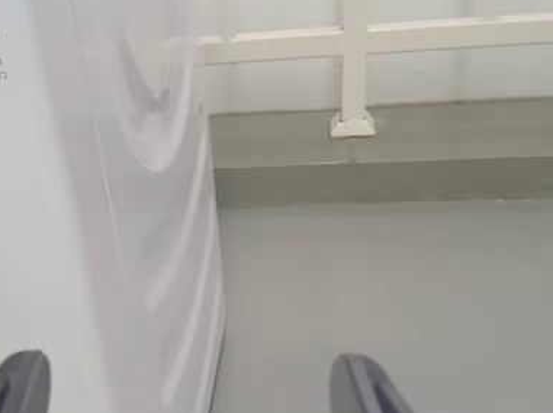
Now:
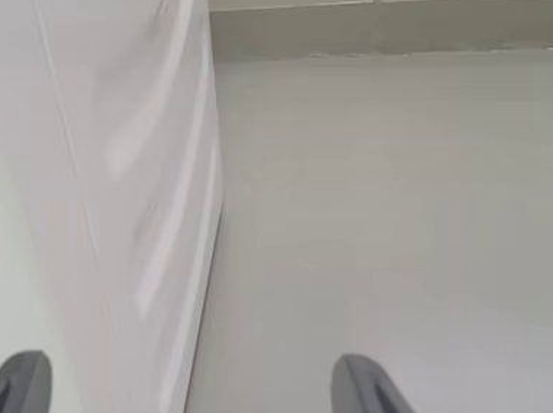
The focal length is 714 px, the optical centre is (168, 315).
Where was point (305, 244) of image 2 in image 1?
[294, 359]
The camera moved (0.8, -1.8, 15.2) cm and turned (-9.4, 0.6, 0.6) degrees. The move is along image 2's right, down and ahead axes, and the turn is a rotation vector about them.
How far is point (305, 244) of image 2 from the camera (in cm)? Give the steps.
Same point in image 1: (294, 359)
Lens distortion: small
Without the rotation = (294, 359) rotated by (9.4, -0.6, -0.6) degrees = (287, 240)
Parallax in x = 287 - 305 = -18 px
Pixels from centre = 287 - 168 = 119 px
Depth = (focal length * move right - pixels from centre * move ahead) / parallax = (714 * 0.8 - 119 * 15.2) / (-18) = (571.2 - 1808.8) / (-18) = -1237.6 / (-18) = 68.8 cm
